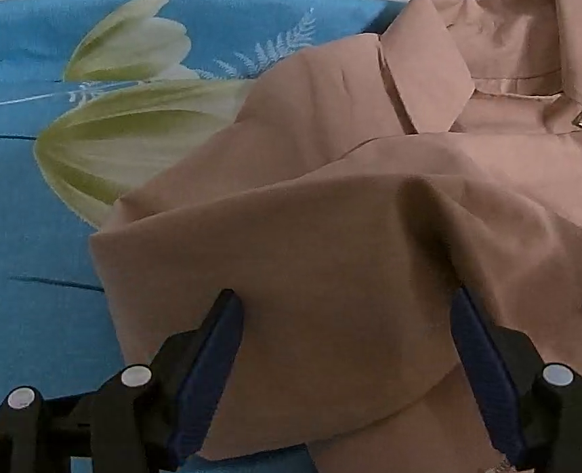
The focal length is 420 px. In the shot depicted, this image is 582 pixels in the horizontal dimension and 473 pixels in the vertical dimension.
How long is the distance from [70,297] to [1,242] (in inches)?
2.25

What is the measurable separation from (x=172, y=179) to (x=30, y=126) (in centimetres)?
12.8

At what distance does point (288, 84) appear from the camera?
23.3 cm

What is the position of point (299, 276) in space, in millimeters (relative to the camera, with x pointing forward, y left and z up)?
(129, -2, -12)

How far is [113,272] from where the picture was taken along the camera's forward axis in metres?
0.134

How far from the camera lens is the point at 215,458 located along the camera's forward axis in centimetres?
13.9

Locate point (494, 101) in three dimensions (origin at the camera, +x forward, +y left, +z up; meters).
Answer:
(0.277, -0.152, 0.100)

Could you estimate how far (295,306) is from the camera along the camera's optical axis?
5.14 inches

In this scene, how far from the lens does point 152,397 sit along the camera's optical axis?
77 millimetres

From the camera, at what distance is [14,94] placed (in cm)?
25.2

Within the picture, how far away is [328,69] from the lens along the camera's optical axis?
0.249 m

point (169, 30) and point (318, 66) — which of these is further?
point (169, 30)

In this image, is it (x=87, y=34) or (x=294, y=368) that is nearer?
(x=294, y=368)

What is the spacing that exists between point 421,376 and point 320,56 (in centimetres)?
20.7

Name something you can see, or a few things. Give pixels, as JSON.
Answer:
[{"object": "tan collared jacket", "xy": [411, 211]}]

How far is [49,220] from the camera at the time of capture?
0.201 m

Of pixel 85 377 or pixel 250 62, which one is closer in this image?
pixel 85 377

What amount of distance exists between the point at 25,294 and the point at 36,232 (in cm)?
3.6
